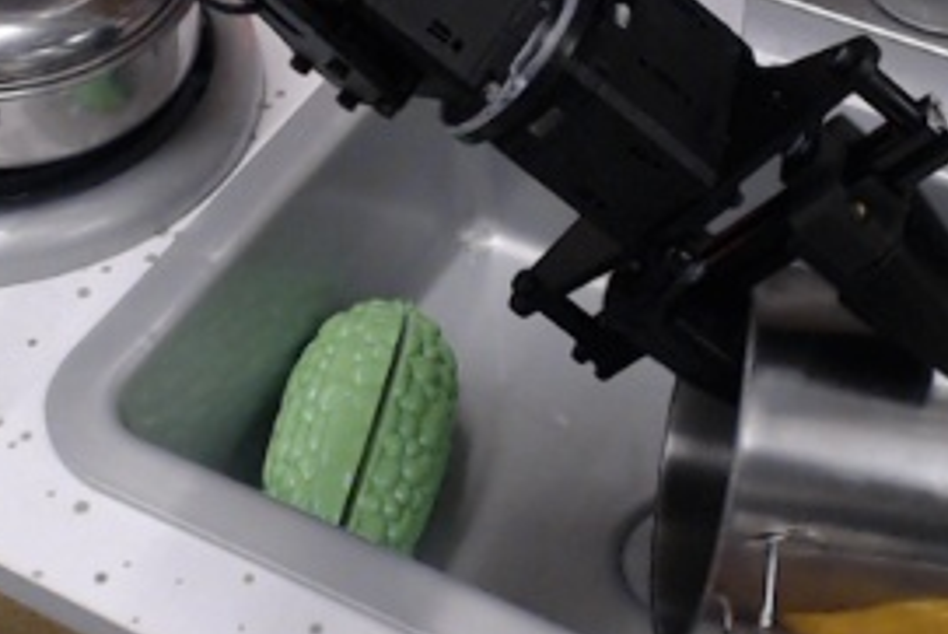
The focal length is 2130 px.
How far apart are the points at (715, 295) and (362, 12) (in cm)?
10.2
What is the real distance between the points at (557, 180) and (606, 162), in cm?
1.1
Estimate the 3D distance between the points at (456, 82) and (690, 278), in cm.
7.3
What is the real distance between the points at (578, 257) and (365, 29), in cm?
7.2
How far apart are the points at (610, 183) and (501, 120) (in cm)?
3.0
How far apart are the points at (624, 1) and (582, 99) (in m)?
0.028
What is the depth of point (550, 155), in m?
0.411
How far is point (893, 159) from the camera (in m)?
0.405
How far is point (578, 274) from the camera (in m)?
0.436
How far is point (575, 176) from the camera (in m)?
0.414
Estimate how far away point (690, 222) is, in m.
0.415
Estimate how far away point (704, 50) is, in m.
0.429
